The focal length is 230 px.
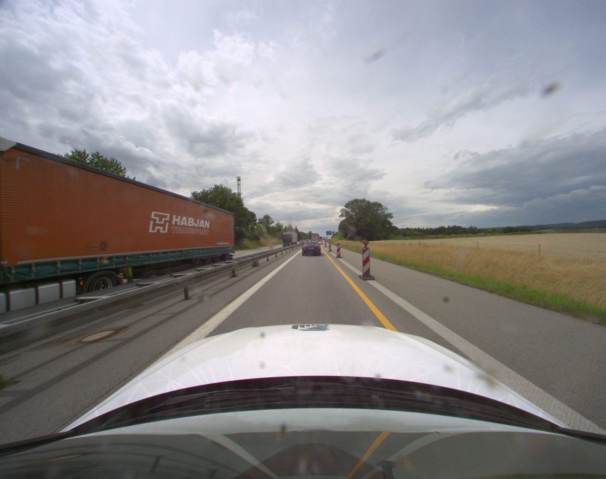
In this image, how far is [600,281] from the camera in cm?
847

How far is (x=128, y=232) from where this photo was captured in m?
7.83

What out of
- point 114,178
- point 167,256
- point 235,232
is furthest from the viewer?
point 235,232

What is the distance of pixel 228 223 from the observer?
55.9ft

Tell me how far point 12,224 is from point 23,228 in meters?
0.20

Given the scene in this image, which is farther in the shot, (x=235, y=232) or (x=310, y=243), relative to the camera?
(x=310, y=243)

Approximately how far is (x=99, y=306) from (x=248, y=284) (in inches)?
179

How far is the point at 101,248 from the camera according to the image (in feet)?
22.5

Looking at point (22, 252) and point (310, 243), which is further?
point (310, 243)

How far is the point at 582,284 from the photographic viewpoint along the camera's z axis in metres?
8.84

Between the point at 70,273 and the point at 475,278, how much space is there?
39.5 ft

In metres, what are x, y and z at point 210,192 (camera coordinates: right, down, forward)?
(-20.46, -9.46, 47.69)

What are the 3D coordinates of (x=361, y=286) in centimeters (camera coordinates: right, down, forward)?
(174, 152, 731)

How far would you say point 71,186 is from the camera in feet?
19.9

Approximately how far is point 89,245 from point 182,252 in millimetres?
4615

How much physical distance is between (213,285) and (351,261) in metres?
9.48

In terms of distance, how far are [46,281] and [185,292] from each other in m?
3.33

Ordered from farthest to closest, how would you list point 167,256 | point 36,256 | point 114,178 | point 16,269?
point 167,256 > point 114,178 > point 36,256 > point 16,269

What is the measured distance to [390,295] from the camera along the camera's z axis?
20.1 ft

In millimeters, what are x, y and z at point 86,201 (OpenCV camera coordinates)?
(-6249, -1034, 6409)

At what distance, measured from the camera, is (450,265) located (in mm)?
13503

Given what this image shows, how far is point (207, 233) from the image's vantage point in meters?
13.8

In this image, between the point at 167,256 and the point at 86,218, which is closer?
the point at 86,218
